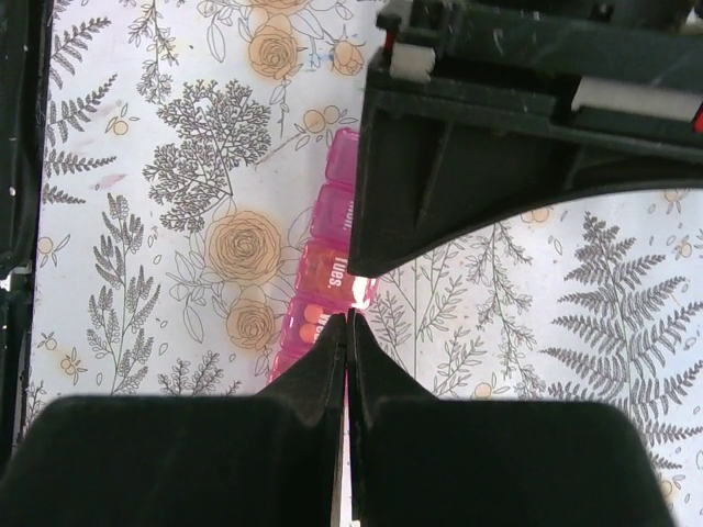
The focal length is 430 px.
1. Is pixel 416,23 nearer to the point the photo was taken from than pixel 203,355?
Yes
2. Work out how far pixel 536,311 is from the camera's viewpoint. Measure in mm. Roughly is fine.
About 242 millimetres
3. Length of the straight line joining pixel 287,242 and pixel 444,248? Measure in mm. Roughly is fine.
About 86 millimetres
4. How far back from the lens is pixel 444,248? Measure in mm. Roughly is fine.
About 238 millimetres
